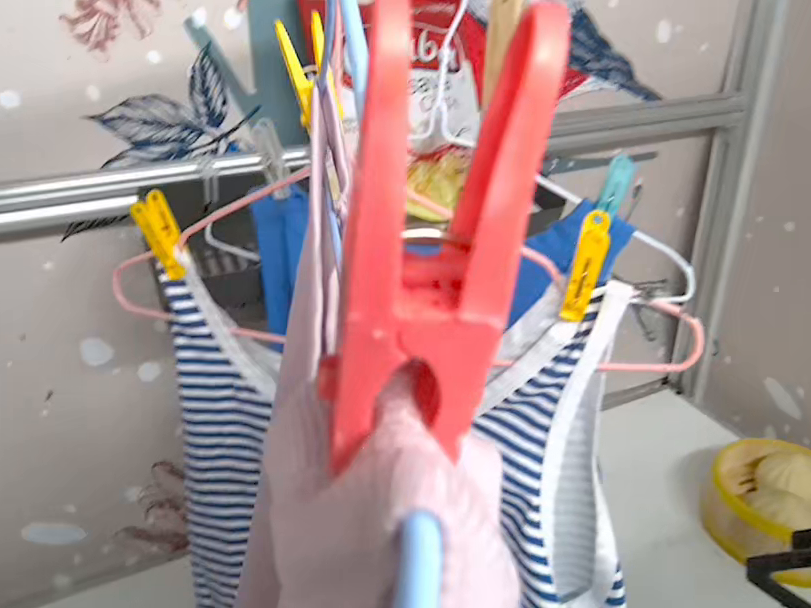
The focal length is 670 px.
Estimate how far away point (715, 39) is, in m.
0.89
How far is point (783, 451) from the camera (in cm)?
82.6
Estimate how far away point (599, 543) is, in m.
0.42
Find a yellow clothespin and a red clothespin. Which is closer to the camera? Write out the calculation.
Yellow clothespin: at (591, 251), depth ≈ 37.2 cm
Red clothespin: at (391, 335), depth ≈ 9.4 cm
Compare the depths: 9.4 < 37.2
Answer: red clothespin
